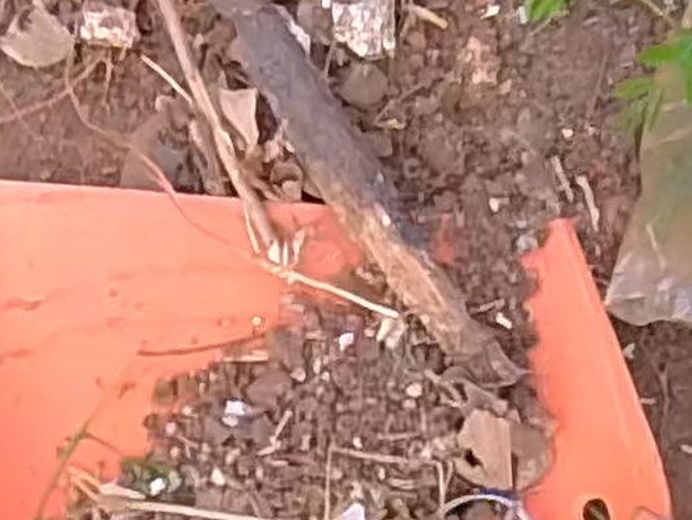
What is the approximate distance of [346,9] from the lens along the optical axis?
0.603 m

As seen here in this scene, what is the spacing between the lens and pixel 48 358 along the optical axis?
1.915 feet

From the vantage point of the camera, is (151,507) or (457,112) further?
(457,112)

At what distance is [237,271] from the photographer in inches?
23.78

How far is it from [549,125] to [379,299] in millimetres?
154

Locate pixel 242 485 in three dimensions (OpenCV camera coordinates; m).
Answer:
(-0.060, 0.131, 0.587)

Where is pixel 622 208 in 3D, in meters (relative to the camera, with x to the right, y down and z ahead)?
(0.173, -0.032, 0.632)

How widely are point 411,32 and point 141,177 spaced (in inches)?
7.59

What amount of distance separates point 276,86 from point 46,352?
0.205 m

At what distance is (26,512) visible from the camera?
0.580 meters

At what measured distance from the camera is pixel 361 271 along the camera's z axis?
0.610 meters

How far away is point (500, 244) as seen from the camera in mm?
622

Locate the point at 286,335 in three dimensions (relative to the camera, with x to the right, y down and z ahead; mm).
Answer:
(-36, 45, 603)

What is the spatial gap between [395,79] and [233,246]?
0.488ft

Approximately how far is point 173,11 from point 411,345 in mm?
243

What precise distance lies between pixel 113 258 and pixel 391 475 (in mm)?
206

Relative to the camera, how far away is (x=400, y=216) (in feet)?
1.909

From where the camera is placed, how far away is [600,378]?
602 millimetres

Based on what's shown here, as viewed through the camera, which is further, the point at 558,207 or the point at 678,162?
the point at 558,207

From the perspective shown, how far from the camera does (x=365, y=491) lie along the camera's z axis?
22.83 inches

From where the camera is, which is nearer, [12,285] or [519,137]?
[12,285]
